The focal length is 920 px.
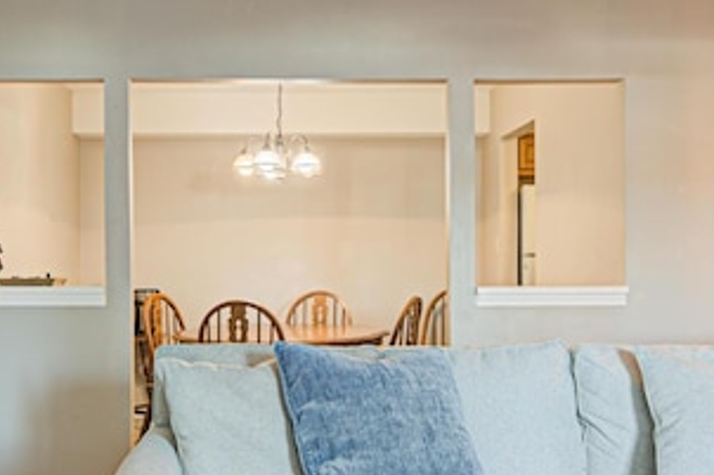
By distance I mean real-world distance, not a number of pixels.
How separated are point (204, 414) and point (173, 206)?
16.4ft

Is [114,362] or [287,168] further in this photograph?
[287,168]

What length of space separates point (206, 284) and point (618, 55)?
4038 mm

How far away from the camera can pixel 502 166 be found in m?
7.26

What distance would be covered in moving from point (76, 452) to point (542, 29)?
285cm

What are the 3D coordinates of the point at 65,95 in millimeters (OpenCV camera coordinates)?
(-2171, -1052, 6728)

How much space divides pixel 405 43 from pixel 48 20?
1611 millimetres

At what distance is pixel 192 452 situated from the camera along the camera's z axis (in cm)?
247

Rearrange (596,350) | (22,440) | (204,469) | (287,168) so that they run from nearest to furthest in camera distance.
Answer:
1. (204,469)
2. (596,350)
3. (22,440)
4. (287,168)

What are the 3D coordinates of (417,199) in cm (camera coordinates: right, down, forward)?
(48, -30, 750)

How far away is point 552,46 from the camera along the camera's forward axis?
14.1 feet

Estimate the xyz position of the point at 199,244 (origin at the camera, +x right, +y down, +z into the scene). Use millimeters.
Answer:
(-1274, 60, 7354)

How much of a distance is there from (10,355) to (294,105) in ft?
11.6

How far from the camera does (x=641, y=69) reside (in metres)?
4.33

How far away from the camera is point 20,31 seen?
406 centimetres

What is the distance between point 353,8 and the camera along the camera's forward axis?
4.22 m

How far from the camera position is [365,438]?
243cm

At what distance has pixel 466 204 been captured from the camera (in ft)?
13.9

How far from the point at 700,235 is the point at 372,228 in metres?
3.44

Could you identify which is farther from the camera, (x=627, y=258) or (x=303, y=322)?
(x=303, y=322)

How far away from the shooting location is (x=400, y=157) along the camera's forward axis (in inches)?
296

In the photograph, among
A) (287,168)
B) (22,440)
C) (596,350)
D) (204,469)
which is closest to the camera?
(204,469)
